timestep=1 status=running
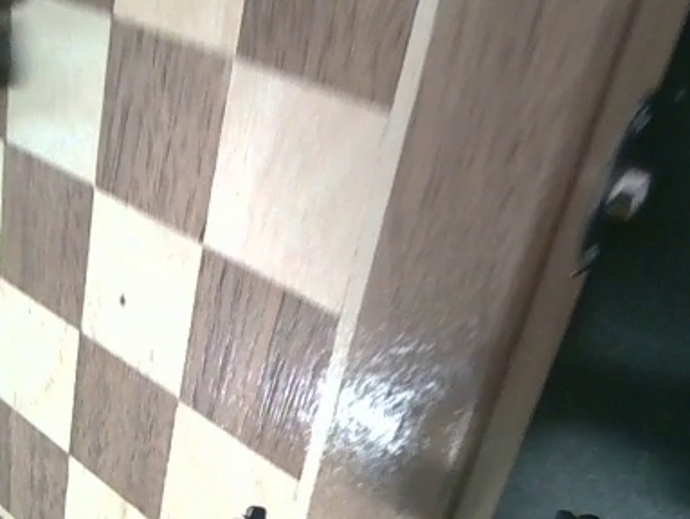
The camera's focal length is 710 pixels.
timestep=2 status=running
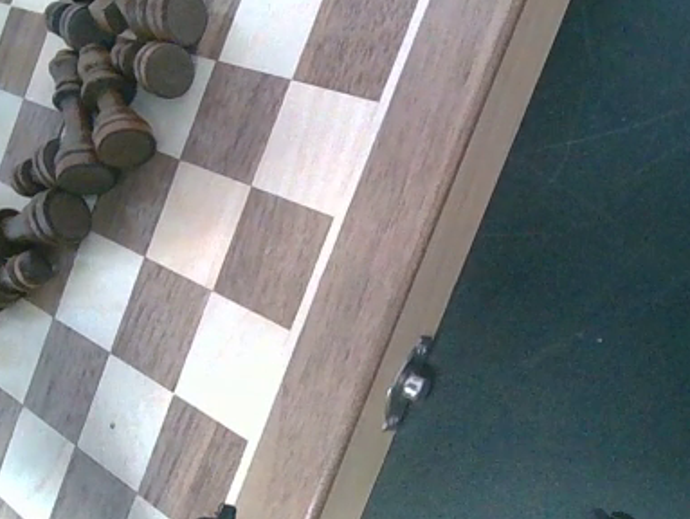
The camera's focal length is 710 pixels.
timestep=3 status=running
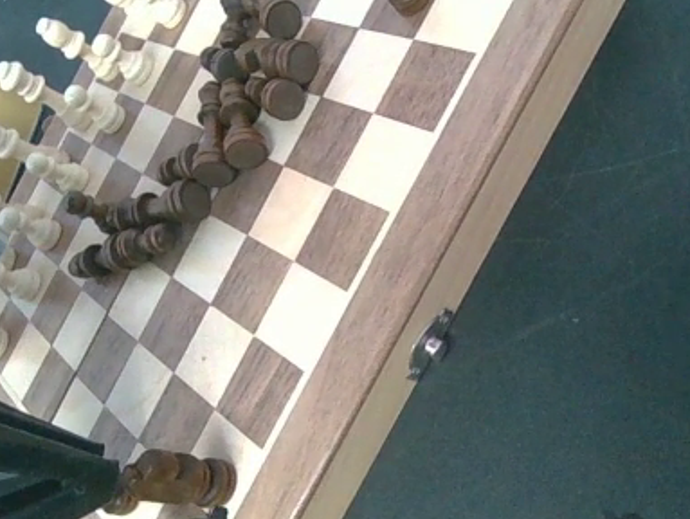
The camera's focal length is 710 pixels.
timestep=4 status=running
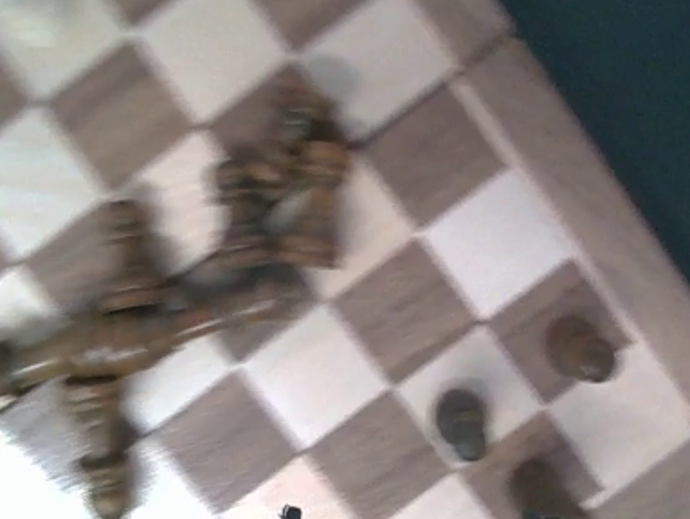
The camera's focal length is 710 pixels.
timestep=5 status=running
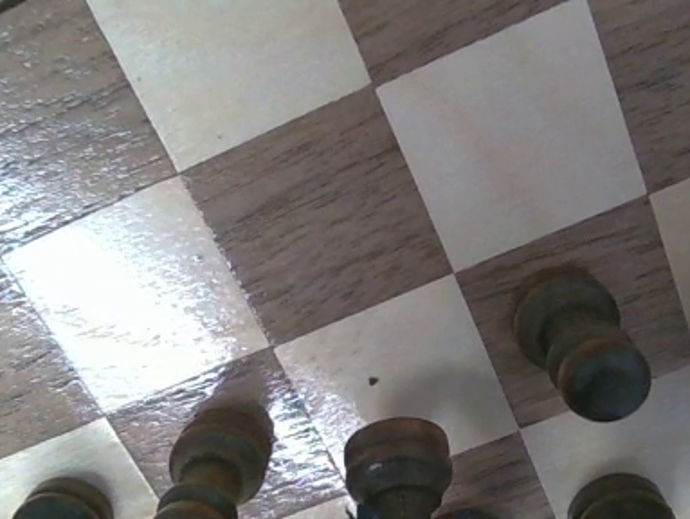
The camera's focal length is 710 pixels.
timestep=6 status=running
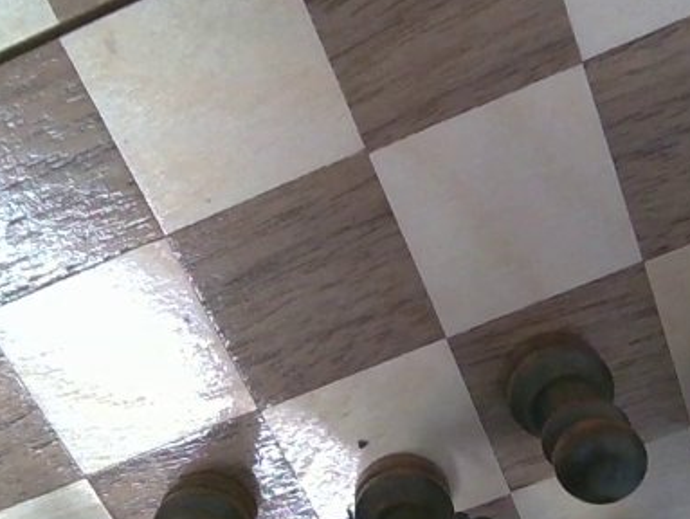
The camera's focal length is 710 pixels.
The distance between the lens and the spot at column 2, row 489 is 0.113m.
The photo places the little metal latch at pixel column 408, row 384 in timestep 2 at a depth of 0.177m.
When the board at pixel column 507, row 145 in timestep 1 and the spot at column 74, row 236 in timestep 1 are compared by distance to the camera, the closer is the board at pixel column 507, row 145 in timestep 1.
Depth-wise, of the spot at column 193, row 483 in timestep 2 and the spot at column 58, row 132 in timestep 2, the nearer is the spot at column 193, row 483 in timestep 2.
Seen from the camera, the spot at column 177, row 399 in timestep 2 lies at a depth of 0.196m.
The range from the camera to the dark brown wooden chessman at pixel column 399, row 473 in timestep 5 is 0.095m.
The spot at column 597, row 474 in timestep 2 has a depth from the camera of 0.155m.
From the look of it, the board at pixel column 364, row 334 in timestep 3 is 0.229m from the camera.
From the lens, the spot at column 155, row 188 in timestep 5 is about 0.104m away.
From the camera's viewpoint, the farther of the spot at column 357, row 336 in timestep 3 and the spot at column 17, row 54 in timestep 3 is the spot at column 17, row 54 in timestep 3.
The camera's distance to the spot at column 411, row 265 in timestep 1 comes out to 0.100m.
